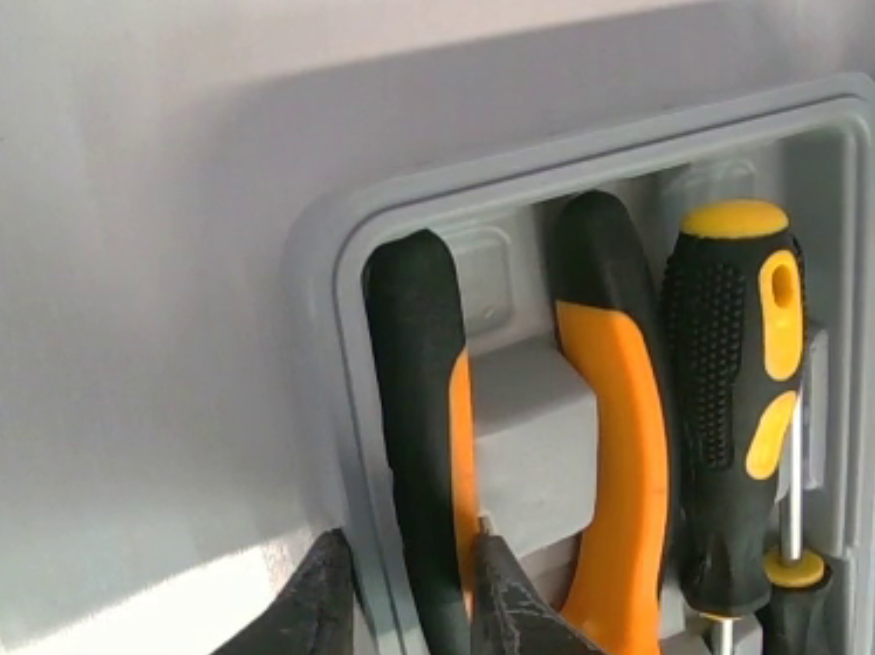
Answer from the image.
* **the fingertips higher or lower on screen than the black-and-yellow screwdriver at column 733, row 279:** lower
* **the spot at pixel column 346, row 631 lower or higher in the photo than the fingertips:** lower
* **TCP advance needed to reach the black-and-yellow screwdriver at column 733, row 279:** 0.034 m
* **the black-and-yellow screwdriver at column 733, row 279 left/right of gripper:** right
